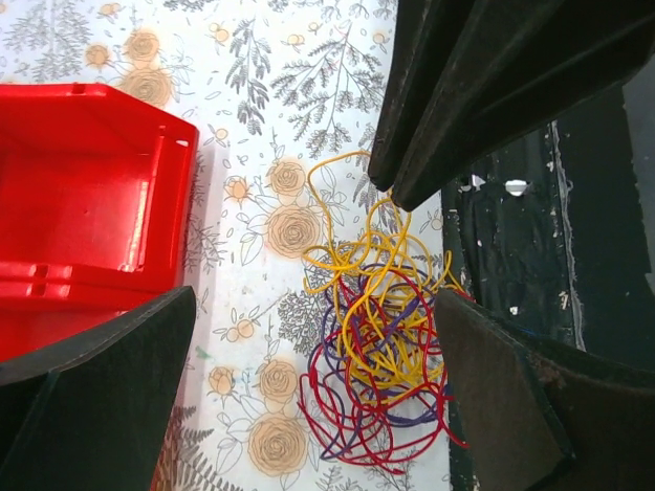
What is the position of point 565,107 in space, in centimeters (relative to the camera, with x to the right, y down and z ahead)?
(7.1, -4.1, 12.3)

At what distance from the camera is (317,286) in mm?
293

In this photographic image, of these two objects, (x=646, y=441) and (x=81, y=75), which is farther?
(x=81, y=75)

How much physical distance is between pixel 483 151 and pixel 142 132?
0.24 meters

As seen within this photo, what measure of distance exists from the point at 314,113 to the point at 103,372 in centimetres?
27.3

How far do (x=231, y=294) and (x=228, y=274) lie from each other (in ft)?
0.05

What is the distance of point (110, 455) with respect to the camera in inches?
3.44

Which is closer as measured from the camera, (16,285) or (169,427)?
(16,285)

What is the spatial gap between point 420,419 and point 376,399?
0.03 metres

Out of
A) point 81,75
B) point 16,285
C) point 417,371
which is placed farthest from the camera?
point 81,75

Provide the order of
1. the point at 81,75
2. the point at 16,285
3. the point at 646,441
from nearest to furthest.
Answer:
1. the point at 646,441
2. the point at 16,285
3. the point at 81,75

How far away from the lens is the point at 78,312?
11.45 inches

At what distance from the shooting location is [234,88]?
328 mm

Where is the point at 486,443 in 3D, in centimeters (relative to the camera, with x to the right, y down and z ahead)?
(4.0, 5.0, 10.4)

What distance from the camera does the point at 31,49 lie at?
0.34 metres

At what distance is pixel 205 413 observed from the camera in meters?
0.28

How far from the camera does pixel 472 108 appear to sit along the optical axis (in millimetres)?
103

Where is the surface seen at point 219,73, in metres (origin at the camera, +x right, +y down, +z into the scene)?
(-0.088, -0.139, 0.331)

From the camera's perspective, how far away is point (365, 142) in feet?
1.03

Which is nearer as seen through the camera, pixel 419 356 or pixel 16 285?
pixel 16 285

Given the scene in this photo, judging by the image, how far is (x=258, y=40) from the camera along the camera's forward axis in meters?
0.34

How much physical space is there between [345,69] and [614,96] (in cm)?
20.7

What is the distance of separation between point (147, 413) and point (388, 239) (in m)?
0.22
